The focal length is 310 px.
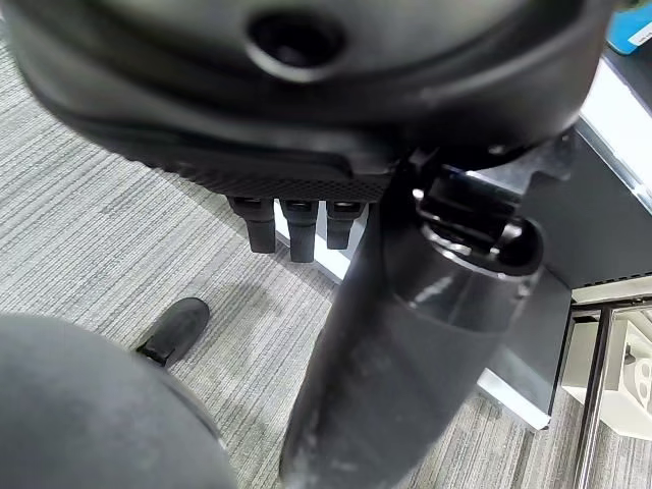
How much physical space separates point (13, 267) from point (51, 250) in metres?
0.057

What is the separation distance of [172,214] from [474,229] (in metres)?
0.647

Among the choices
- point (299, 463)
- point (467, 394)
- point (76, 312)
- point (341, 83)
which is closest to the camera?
point (341, 83)

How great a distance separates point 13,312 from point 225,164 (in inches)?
26.01

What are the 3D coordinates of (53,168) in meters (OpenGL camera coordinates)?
(-0.513, 0.158, -0.547)

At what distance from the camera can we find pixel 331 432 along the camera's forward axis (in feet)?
0.266

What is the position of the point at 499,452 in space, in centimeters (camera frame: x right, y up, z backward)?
(38.0, -46.7, -73.1)

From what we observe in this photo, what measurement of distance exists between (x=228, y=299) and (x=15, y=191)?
15.73 inches

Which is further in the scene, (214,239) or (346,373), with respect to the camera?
(214,239)

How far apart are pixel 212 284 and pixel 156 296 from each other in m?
0.095

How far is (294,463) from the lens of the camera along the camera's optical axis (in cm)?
9.1

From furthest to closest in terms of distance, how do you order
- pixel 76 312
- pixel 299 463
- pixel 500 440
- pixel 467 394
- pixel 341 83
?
pixel 500 440 > pixel 76 312 > pixel 299 463 > pixel 467 394 > pixel 341 83

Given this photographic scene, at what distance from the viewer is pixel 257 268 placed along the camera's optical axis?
0.627 meters

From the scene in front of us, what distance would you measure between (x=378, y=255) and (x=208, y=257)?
0.597 metres

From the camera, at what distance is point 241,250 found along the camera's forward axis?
0.626 m

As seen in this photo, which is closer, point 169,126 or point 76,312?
point 169,126

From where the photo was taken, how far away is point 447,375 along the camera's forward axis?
0.065 meters

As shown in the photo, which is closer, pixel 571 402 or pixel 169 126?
pixel 169 126

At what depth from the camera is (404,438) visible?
0.076 metres

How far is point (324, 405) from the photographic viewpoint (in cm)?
8.1

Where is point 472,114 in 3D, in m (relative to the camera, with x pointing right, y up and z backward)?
(0.021, 0.023, -0.049)

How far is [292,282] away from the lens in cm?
64.5

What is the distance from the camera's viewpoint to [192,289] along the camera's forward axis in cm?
57.6
